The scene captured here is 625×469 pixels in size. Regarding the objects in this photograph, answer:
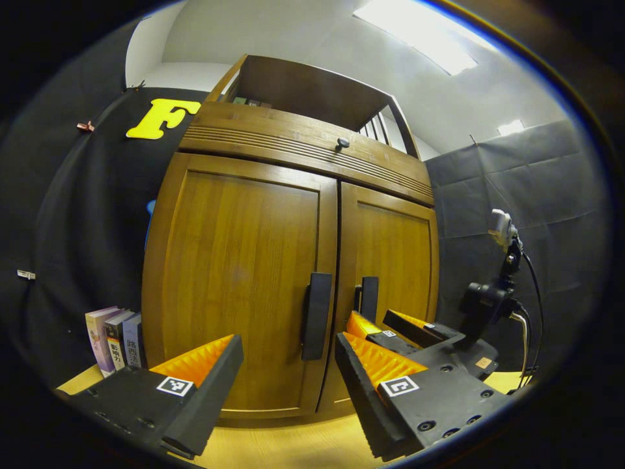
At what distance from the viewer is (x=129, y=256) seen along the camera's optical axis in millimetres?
488

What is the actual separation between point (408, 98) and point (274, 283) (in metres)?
2.369

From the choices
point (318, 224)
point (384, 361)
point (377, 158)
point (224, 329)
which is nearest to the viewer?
point (384, 361)

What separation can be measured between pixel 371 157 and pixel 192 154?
349mm

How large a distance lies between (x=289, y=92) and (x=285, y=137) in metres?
0.495

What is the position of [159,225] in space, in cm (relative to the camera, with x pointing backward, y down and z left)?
(-22.0, -1.4, 20.1)

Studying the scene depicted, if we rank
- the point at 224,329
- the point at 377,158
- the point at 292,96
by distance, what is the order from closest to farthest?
the point at 224,329, the point at 377,158, the point at 292,96

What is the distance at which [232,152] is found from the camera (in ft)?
0.968

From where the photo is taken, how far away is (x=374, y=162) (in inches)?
16.09

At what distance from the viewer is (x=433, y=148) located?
2259 millimetres

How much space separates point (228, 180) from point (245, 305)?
0.209 metres

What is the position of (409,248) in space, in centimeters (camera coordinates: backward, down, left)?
(-40.4, 3.2, -20.4)

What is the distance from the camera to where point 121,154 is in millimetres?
491

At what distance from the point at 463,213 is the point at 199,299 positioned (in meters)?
1.359

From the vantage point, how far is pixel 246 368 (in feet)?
0.778

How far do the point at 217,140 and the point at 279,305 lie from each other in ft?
1.034

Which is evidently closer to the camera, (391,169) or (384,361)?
(384,361)

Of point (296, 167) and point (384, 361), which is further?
point (296, 167)

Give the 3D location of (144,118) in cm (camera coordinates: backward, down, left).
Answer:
(-54.1, -59.3, 70.4)

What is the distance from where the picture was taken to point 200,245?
0.249 meters

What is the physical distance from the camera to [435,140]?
2.096 metres

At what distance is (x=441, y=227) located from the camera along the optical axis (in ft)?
3.794

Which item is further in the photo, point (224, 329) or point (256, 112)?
point (256, 112)
